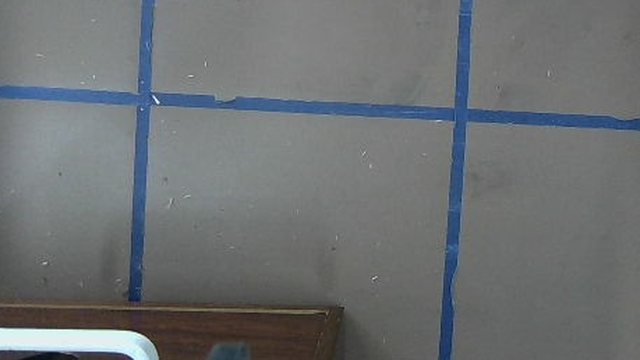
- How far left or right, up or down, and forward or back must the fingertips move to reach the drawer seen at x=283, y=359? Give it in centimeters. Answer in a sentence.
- 8.5 centimetres to the left, 11.9 centimetres down and 24.1 centimetres forward to get there.
